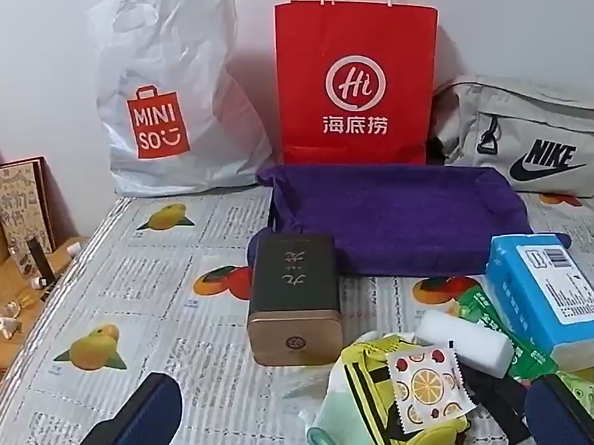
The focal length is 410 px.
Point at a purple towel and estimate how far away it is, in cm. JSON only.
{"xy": [419, 221], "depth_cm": 55.0}
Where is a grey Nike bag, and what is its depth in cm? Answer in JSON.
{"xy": [549, 140], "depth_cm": 58.9}
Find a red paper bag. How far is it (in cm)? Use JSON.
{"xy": [355, 67], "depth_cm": 53.7}
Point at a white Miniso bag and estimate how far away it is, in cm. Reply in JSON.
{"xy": [181, 122], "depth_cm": 48.8}
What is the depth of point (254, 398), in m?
0.333
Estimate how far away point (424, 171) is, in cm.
61.2
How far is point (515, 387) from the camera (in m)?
0.338
